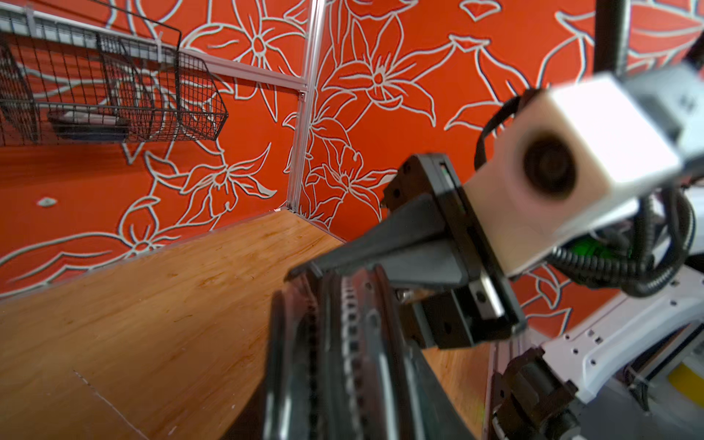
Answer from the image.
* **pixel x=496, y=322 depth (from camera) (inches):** 4.9
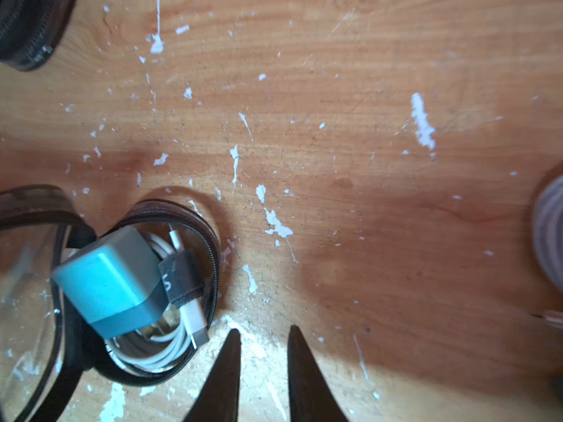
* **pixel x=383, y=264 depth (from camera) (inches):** 5.0
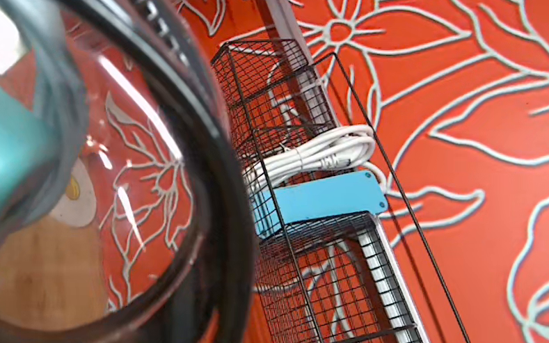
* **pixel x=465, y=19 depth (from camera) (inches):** 26.7
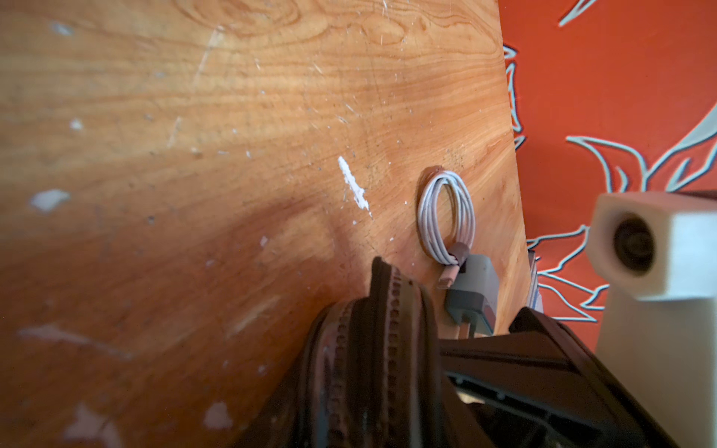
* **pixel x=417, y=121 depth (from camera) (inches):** 6.2
